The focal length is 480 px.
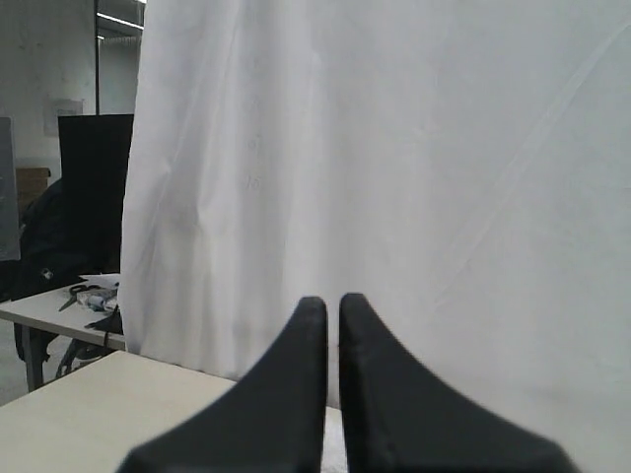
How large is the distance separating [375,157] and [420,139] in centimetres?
8.0

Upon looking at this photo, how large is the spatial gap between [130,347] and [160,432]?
13.18 inches

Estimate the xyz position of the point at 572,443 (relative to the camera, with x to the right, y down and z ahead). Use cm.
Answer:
(39.8, 35.1, 75.6)

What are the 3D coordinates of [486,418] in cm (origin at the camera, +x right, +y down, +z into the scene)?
(2.2, 2.6, 6.3)

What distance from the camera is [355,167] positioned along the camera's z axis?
0.836 meters

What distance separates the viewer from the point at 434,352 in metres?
0.828

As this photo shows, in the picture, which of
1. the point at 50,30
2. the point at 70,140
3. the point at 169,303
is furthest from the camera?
the point at 50,30

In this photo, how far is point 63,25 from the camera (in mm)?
3906

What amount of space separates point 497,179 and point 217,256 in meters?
0.524

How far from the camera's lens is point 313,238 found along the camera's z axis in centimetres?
88.0

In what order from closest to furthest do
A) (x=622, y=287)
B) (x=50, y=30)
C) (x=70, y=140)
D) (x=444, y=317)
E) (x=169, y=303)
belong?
(x=622, y=287)
(x=444, y=317)
(x=169, y=303)
(x=70, y=140)
(x=50, y=30)

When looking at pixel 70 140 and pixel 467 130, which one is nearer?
pixel 467 130

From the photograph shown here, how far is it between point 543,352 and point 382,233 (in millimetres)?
308

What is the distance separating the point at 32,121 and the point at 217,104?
11.736 feet

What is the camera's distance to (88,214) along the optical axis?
1.642 metres

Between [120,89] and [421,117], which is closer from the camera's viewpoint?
[421,117]

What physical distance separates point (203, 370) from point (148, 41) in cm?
66.7

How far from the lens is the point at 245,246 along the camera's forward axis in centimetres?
93.3

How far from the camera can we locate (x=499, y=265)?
76.6 cm

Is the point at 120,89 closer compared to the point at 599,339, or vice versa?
the point at 599,339

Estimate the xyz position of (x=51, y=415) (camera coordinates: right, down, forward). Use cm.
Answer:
(-45.1, 34.1, 84.3)

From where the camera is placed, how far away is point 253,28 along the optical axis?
85.7cm

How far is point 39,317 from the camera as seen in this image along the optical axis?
1311 millimetres
